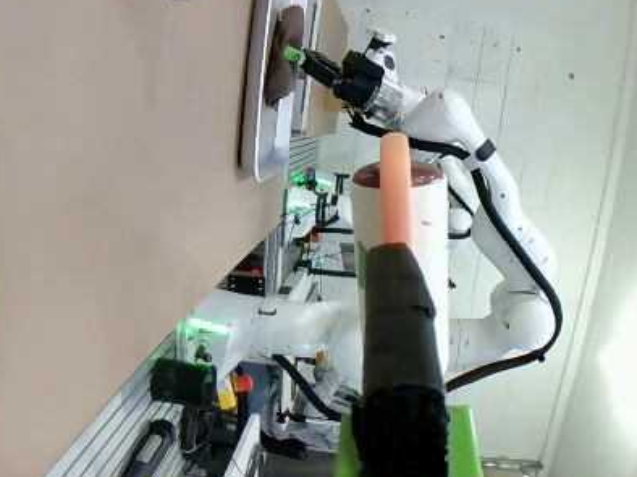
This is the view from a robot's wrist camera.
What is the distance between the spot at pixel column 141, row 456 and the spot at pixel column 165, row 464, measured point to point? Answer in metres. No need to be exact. 0.16 metres
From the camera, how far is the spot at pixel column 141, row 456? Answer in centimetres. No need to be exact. 90 centimetres
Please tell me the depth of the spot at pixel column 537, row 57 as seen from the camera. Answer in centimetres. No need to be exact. 402 centimetres
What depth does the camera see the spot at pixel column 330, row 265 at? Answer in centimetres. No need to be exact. 313 centimetres
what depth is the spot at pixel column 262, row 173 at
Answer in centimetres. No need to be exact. 96 centimetres
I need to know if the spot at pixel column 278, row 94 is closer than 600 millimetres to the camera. no
